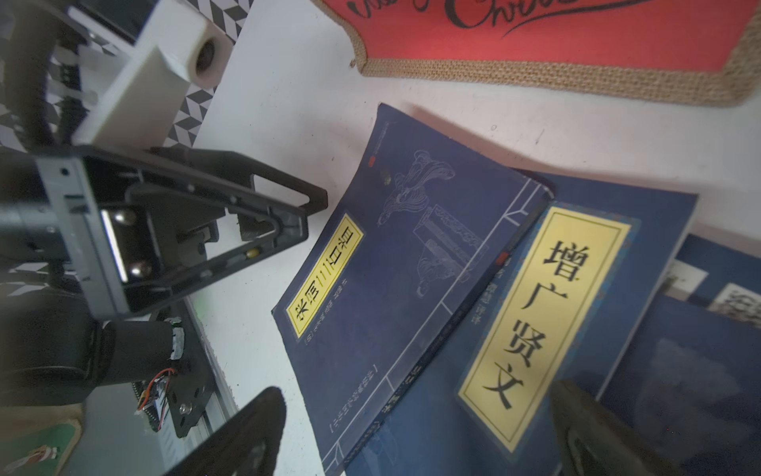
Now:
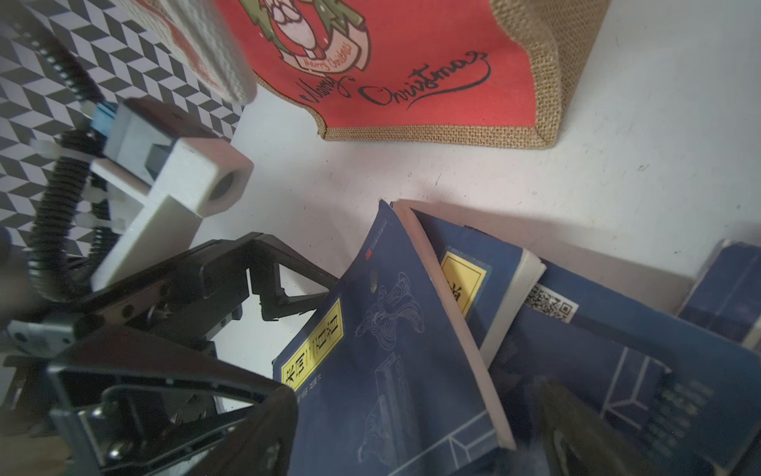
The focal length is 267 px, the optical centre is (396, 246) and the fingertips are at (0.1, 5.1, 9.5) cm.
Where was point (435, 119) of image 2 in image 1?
[546, 54]
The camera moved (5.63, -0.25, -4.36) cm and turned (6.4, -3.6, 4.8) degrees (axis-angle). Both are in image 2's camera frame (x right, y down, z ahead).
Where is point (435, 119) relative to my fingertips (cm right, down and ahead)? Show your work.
Match in image 1: (546, 54)
Lens distortion: small
Corrected for the turn = (546, 54) rotated by (-6.4, 3.6, -4.8) degrees = (542, 79)
Parallax in x = 542 - 435 = 107 px
Pixels from centre = 542 - 396 = 146 px
Depth = (focal length * move right - pixels from centre * move ahead) / parallax = (267 * 5.63 - 146 * (-4.36)) / 107 = (1503.21 - (-636.56)) / 107 = 2139.77 / 107 = 20.0 cm
Right of the camera ~ 3.0 cm
Down from the camera ~ -8.9 cm
Offset = (right, down, depth) - fingertips = (3.0, -8.9, 20.0) - (0.1, 5.1, 9.5) = (2.9, -14.0, 10.5) cm
Between the fingers? no
